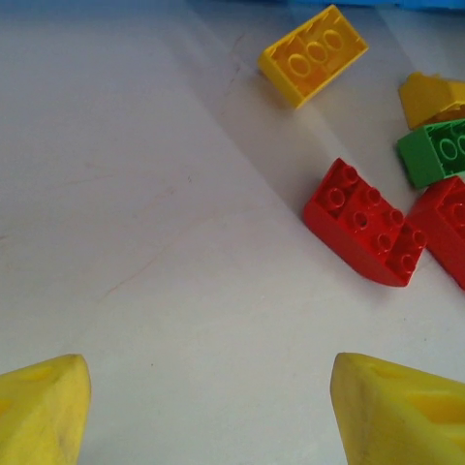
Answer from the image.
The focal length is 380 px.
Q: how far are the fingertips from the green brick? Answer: 192 mm.
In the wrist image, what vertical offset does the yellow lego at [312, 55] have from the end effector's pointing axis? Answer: 69 mm up.
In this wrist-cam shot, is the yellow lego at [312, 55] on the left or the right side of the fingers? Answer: Right.
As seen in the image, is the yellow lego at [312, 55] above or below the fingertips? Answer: Above.
